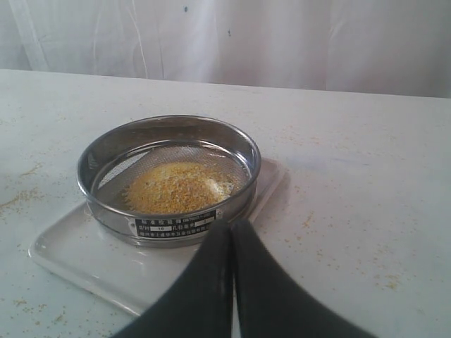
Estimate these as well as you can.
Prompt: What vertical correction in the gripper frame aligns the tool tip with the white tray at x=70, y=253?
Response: down by 5.7 inches

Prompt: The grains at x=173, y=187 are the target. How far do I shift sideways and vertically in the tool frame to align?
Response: left by 2.4 inches, down by 4.5 inches

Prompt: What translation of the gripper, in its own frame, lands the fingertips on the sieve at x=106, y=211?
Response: left by 4.4 inches, down by 3.7 inches, forward by 7.6 inches

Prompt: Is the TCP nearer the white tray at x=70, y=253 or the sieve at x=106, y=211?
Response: the sieve

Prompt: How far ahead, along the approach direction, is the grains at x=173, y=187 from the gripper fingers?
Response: 11.4 inches

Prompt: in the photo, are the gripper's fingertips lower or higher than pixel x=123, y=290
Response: higher

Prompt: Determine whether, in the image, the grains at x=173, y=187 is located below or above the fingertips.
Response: above

